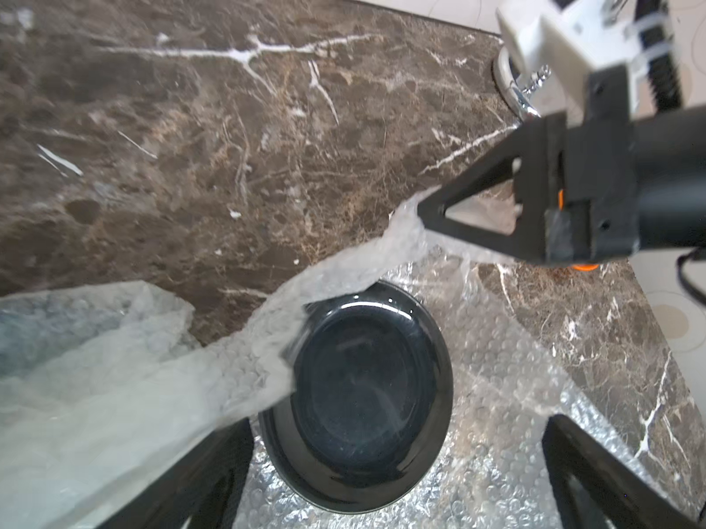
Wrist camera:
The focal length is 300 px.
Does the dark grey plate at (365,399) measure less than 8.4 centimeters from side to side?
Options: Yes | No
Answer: No
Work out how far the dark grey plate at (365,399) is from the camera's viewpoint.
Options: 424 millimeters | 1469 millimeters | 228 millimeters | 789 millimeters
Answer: 228 millimeters
